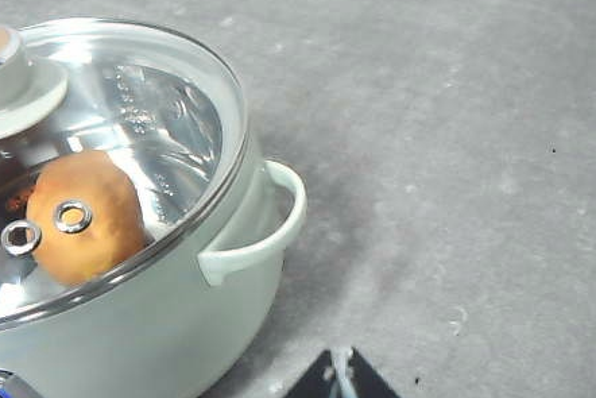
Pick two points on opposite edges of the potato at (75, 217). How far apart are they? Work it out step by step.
Physical size ≈ 5.8 cm
Edge pixels: (41, 235), (135, 188)
Size in the image = √((135 - 41)² + (235 - 188)²) = 105 px
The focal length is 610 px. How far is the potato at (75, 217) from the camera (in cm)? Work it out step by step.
Distance = focal length × physical size / size in the image = 610 × 5.8 / 105 = 33.7 cm
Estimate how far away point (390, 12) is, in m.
0.647
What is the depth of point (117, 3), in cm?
70.3
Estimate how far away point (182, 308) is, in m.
0.295
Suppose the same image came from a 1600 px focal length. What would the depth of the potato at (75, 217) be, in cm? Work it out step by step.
Distance = focal length × physical size / size in the image = 1600 × 5.8 / 105 = 88.4 cm
